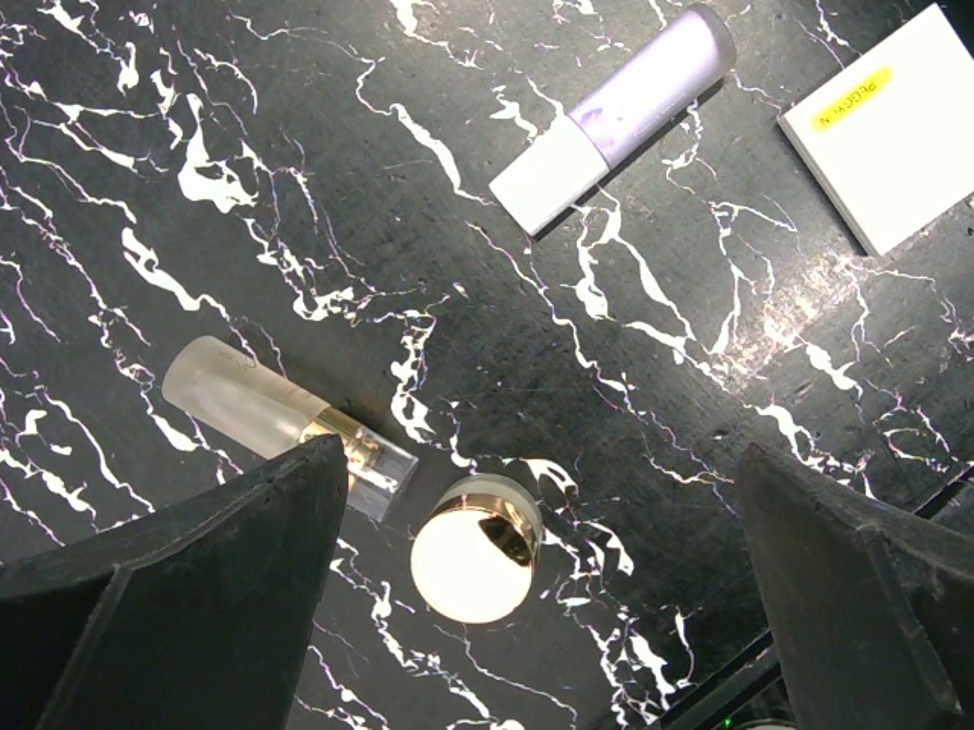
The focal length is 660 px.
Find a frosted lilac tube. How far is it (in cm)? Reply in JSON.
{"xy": [684, 60], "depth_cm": 26.9}
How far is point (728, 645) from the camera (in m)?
0.337
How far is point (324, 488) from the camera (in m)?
0.135
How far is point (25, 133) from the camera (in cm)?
31.9
